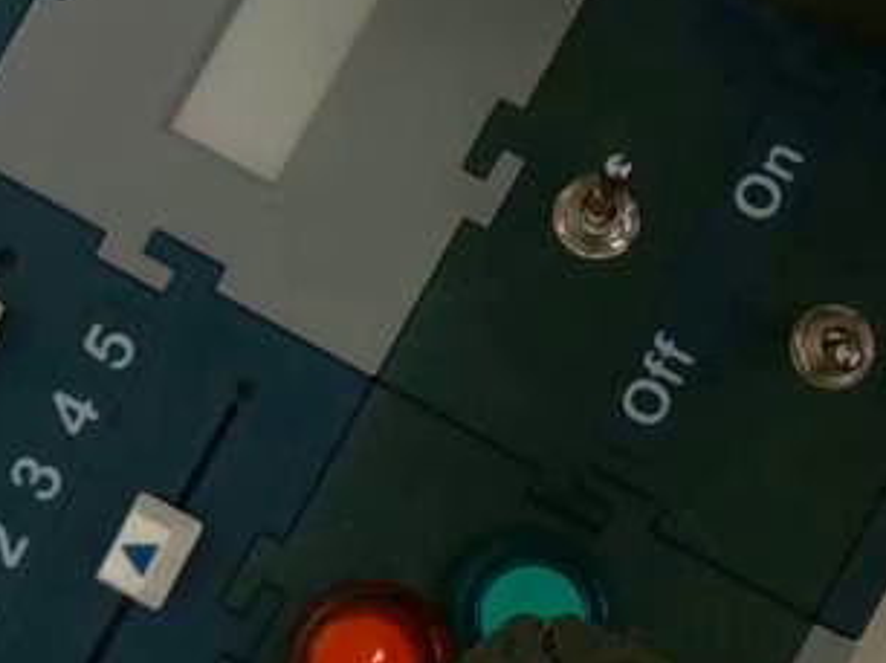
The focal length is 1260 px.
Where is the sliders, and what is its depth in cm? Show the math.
Pixel: (146, 557)
Edges: (125, 597), (172, 504)
Apparent size = sqrt((172 - 125)**2 + (597 - 504)**2) = 104 px
True size ~ 2.0 cm
Depth = focal length * true size / apparent size = 1260 * 2.0 / 104 = 24.2 cm
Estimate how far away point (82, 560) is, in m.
0.251
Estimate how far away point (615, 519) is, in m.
0.251
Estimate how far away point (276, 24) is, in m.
0.256
